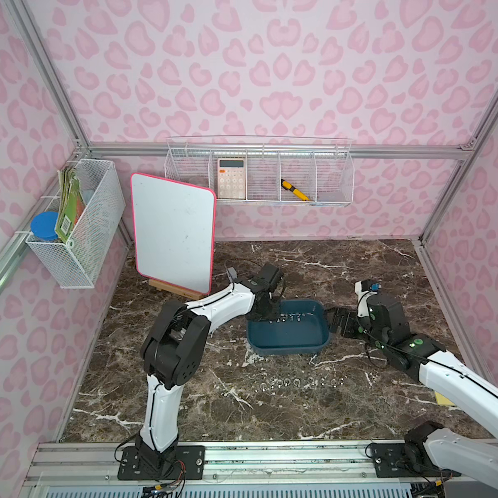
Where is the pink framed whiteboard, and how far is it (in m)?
(178, 227), 1.399 m
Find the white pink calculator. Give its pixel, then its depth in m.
(232, 171), 0.964 m
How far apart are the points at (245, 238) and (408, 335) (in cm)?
77.3
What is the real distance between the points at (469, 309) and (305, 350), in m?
0.578
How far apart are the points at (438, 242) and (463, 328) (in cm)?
34.5
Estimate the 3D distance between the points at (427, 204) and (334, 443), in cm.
88.5
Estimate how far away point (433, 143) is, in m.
0.976
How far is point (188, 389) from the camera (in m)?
0.868
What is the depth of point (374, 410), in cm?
82.7
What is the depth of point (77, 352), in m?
0.948
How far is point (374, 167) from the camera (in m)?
1.040
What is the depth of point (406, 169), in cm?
104.7
